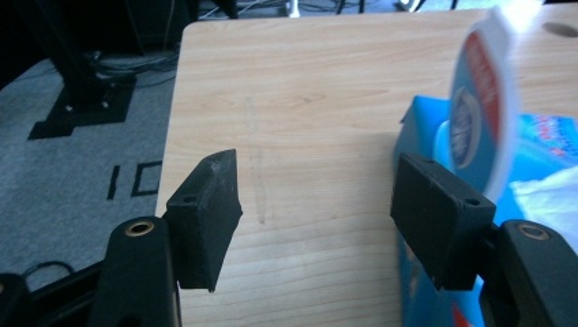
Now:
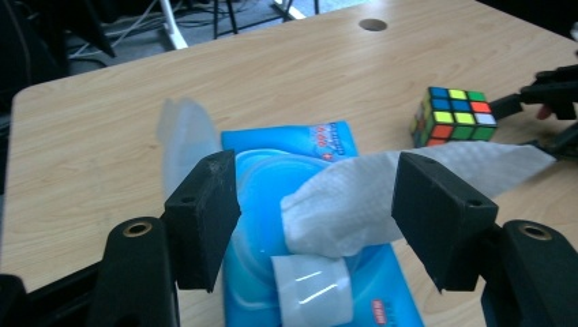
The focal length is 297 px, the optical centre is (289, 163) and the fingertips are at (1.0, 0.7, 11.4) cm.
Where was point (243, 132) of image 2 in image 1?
[437, 102]
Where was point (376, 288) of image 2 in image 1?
out of view
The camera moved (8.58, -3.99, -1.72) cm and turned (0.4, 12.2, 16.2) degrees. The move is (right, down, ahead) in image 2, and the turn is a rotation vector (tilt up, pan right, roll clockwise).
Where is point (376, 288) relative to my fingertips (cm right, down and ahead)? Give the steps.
In image 1: out of view, so can't triangulate
Depth ≈ 16.6 cm
Right of the camera = (x − centre x) × depth ÷ focal length = (376 − 289) × 16.6 ÷ 297 = 4.9 cm
Down from the camera = (y − centre y) × depth ÷ focal length = (288 − 163) × 16.6 ÷ 297 = 7.0 cm
Offset = (right, down, depth) − fingertips = (4.9, 7.0, 16.6) − (1.0, 0.7, 11.4) = (3.9, 6.3, 5.2) cm
Between the fingers? no
